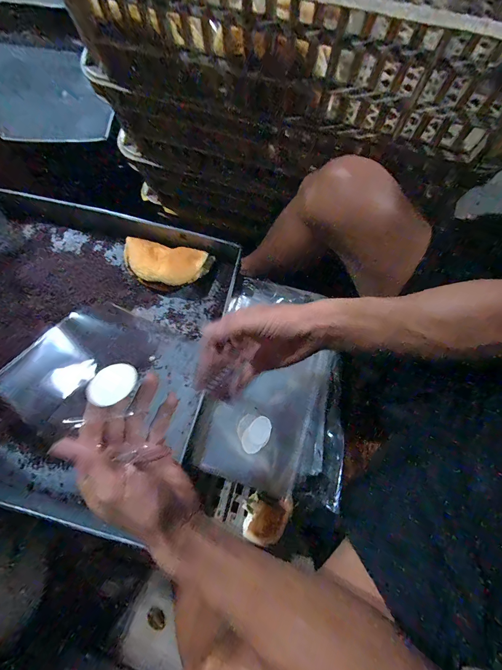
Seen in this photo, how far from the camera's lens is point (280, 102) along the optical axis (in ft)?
1.280

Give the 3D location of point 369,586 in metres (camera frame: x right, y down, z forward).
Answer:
(0.120, 0.254, 0.313)

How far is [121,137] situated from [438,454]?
2.248 feet

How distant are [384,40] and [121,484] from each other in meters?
0.462

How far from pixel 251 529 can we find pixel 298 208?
45.5cm

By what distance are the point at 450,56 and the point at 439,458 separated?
41.5 centimetres

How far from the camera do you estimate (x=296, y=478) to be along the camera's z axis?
448 millimetres

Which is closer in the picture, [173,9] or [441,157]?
[173,9]

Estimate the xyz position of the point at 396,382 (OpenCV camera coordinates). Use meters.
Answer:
(0.196, 0.064, 0.417)

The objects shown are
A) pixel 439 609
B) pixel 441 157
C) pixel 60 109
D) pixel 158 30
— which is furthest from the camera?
pixel 60 109

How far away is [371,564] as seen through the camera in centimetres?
33.1

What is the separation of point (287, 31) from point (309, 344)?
1.068 feet

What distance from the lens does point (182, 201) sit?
620 millimetres

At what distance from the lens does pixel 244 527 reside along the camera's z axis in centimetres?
43.9

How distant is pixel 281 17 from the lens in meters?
0.311

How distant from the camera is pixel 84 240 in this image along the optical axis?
565 millimetres

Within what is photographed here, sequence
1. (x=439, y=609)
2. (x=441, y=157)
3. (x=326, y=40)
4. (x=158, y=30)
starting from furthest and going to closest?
(x=441, y=157)
(x=158, y=30)
(x=326, y=40)
(x=439, y=609)

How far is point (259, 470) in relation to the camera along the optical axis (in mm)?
459

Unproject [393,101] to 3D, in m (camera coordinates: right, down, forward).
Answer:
(0.162, -0.267, 0.353)

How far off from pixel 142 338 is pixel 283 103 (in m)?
0.397

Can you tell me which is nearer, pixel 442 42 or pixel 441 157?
pixel 442 42

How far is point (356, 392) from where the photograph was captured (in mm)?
447

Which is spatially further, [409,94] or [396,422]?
[396,422]
